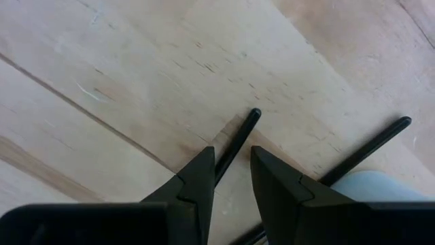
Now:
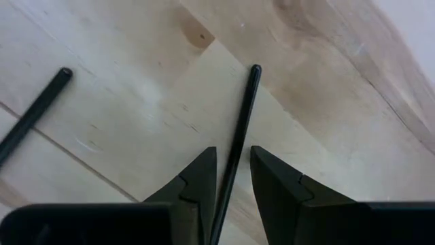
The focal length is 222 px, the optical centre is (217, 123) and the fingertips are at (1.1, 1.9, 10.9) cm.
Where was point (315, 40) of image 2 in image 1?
out of view
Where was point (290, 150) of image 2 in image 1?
[312, 88]
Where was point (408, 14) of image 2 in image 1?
out of view
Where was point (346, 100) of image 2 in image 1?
[373, 27]
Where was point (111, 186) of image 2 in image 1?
[121, 138]
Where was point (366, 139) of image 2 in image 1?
[394, 72]
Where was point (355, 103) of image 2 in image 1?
[383, 31]
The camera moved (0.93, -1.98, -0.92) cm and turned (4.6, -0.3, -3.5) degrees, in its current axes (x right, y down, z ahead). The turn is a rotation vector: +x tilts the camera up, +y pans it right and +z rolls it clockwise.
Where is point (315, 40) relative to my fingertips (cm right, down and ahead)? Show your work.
Match in image 1: out of view, so can't triangulate
Estimated depth: about 10.6 cm
Right of the camera = (x - centre x) * depth / focal length = (315 - 217) * 10.6 / 222 = 4.7 cm
Down from the camera = (y - centre y) * depth / focal length = (40 - 123) * 10.6 / 222 = -4.0 cm
From the fingertips = (right, down, depth) - fingertips = (4.7, -4.0, 10.6) - (1.1, 1.9, 10.9) = (3.6, -5.9, -0.3) cm
Is that point where the fingertips would close? no
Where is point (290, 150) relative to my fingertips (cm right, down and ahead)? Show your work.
Match in image 1: (312, 88)
Lens distortion: small
With the camera's turn undone = (312, 88) rotated by (-4.6, 0.3, 3.5) degrees = (314, 112)
Disparity in y = 112 - 150 = -38 px
Pixels from centre = 112 - 123 = -11 px
Depth = (focal length * move down - pixels from centre * move ahead) / disparity = (222 * (-1.98) - (-11) * (-0.92)) / (-38) = (-439.56 - 10.12) / (-38) = -449.68 / (-38) = 11.8 cm
Right of the camera = (x - centre x) * depth / focal length = (290 - 217) * 11.8 / 222 = 3.9 cm
Down from the camera = (y - centre y) * depth / focal length = (150 - 123) * 11.8 / 222 = 1.4 cm
From the fingertips = (right, down, depth) - fingertips = (3.9, 1.4, 11.8) - (1.1, 1.9, 10.9) = (2.8, -0.5, 0.9) cm
Is that point where the fingertips would close? maybe
